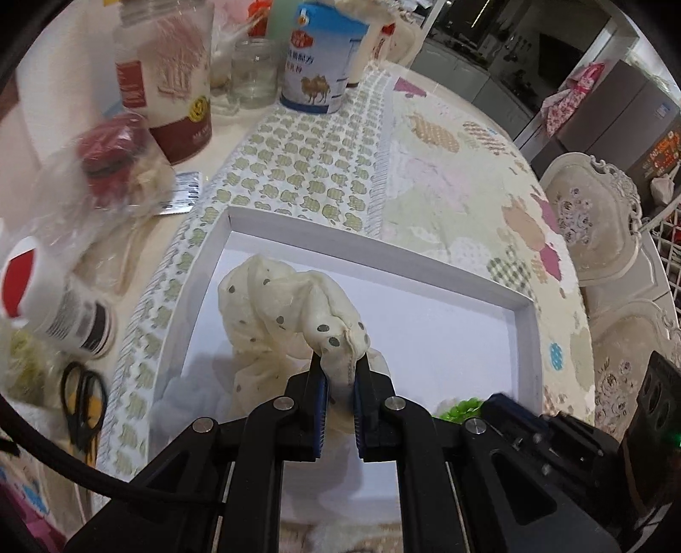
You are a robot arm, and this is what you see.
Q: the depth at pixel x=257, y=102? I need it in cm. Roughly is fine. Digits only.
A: 31
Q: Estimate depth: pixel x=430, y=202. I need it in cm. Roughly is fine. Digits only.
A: 30
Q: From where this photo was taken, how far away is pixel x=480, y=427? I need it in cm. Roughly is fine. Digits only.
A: 6
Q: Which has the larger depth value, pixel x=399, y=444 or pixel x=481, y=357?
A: pixel x=481, y=357
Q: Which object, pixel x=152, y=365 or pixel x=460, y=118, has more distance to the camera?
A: pixel x=460, y=118
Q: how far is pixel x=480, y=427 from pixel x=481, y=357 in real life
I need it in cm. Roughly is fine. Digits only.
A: 20
